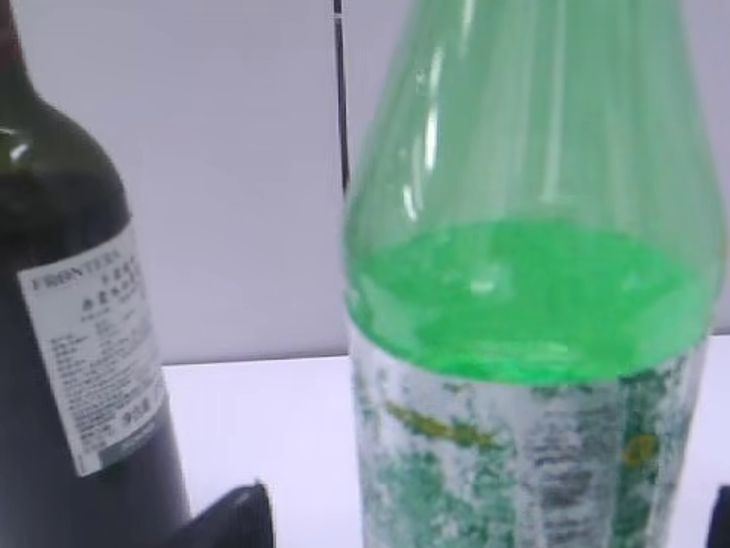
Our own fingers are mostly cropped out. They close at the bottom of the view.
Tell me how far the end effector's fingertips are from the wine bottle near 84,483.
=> Roughly 13.4 centimetres
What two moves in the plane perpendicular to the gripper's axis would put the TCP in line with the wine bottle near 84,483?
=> 10.7 centimetres to the left and 3.4 centimetres down
